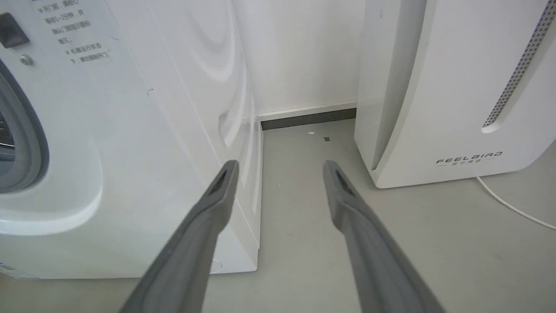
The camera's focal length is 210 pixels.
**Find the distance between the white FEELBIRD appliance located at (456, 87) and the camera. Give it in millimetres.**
about 332 mm

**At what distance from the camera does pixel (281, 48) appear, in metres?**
about 0.628 m

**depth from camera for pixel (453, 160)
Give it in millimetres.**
about 459 mm

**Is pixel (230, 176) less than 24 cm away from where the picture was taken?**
yes

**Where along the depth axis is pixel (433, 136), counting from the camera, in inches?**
about 16.0 in

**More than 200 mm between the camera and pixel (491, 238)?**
yes

